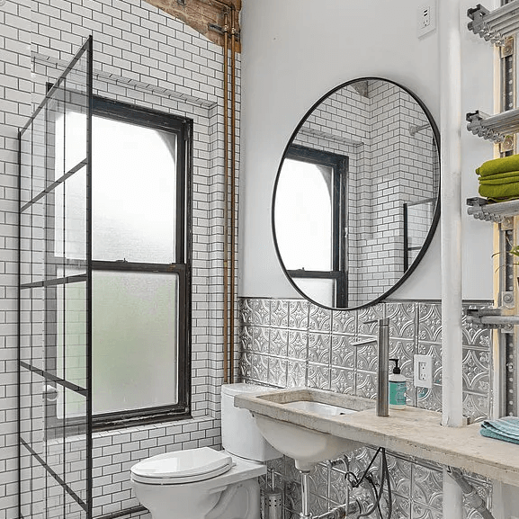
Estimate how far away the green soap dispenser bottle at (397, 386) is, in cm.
198.5
